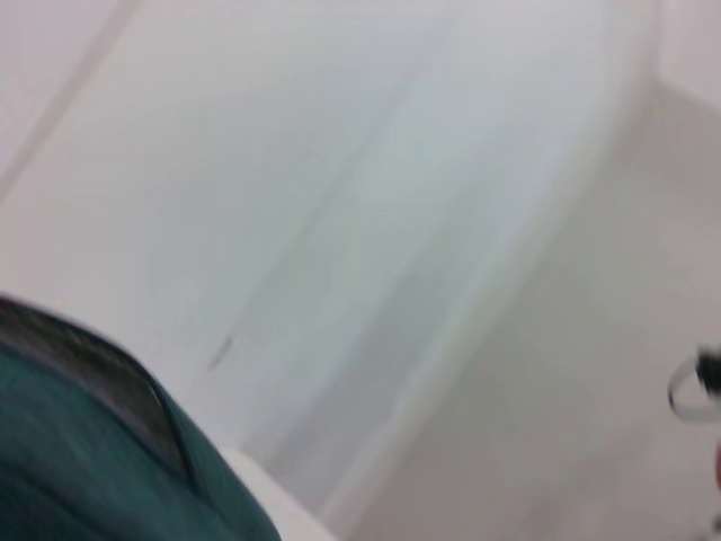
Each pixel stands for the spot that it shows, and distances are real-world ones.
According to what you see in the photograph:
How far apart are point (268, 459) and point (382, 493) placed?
0.621 metres

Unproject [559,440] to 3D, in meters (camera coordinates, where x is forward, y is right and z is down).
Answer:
(1.570, 0.468, 0.378)

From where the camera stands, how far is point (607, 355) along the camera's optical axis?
5.232ft

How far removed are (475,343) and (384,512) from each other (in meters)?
0.445

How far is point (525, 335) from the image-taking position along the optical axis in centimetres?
163.1

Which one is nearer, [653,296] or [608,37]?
[608,37]

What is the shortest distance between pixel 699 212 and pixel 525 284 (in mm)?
434

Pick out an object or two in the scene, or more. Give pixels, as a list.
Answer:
- bag (68,486)

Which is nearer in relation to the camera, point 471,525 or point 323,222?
point 323,222

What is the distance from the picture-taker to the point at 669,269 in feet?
5.286

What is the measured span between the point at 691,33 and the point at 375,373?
1014 millimetres

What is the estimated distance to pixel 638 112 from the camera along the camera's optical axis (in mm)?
1573

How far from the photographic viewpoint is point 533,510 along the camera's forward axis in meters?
1.541

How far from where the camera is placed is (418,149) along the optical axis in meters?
0.884

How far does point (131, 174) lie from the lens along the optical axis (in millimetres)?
553

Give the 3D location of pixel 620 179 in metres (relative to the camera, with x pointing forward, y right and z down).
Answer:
(1.660, 0.640, -0.226)

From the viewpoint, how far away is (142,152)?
1.801ft

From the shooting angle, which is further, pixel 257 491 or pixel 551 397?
pixel 551 397
